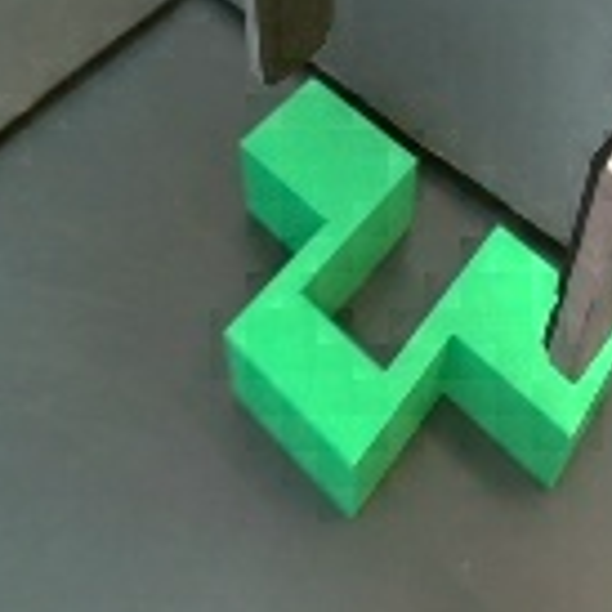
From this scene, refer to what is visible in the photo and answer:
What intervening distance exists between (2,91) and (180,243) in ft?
0.346

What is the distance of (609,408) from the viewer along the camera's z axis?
267mm

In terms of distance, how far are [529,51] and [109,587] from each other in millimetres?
235

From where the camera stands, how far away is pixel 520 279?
26.0cm

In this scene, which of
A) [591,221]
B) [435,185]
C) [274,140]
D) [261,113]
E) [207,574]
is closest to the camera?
[591,221]

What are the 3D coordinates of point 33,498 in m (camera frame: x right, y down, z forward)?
(-0.096, 0.051, 0.258)

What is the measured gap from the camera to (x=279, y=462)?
0.856 ft

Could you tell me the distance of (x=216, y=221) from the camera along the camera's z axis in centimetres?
31.8

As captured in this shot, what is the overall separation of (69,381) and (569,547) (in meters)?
0.194

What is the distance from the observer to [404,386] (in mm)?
240

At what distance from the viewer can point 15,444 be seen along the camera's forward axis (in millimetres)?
268

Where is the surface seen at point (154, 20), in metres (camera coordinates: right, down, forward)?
(-0.081, -0.116, 0.388)

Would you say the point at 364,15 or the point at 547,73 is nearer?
the point at 547,73

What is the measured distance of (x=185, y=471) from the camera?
0.856 ft

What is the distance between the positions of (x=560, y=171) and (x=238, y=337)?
151 millimetres

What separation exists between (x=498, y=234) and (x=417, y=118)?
0.255ft

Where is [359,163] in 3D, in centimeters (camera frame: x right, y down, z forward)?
(2.3, -4.5, 29.1)

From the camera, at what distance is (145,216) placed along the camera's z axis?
32.0 centimetres

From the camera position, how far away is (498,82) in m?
0.310

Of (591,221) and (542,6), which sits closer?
(591,221)

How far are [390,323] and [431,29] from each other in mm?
112

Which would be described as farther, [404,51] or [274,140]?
[404,51]

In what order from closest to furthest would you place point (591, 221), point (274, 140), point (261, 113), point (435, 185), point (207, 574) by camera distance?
point (591, 221) < point (207, 574) < point (274, 140) < point (435, 185) < point (261, 113)
